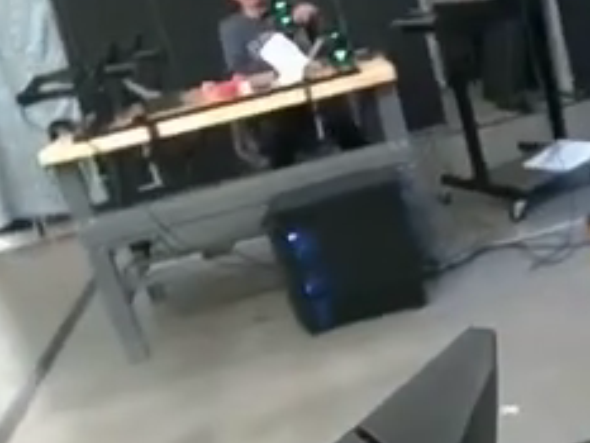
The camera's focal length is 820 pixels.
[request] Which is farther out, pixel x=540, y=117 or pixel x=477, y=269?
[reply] Probably pixel x=540, y=117.
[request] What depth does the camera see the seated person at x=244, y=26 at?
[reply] Its depth is about 3.27 m.
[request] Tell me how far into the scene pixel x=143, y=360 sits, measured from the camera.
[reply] I'd say 3.28 m.
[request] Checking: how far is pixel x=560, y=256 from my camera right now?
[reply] The camera is 3.00 m from pixel x=560, y=256.
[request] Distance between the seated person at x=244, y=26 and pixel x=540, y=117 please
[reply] The distance is about 2.18 m.
